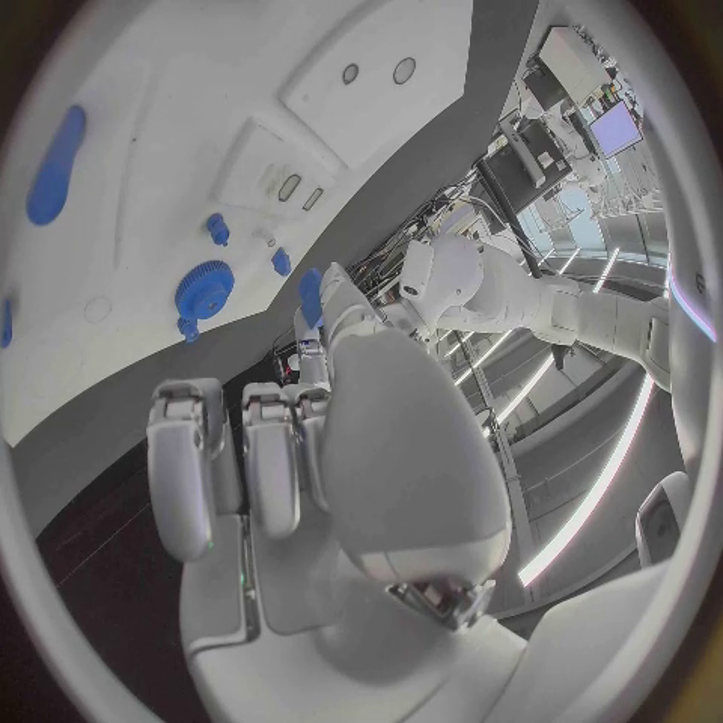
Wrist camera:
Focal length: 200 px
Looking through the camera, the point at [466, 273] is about 219 millimetres away.
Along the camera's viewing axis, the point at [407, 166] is 244 millimetres out.
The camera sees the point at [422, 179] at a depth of 317 millimetres.
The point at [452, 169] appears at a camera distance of 342 millimetres.
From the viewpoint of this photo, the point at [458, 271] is 220 millimetres away.
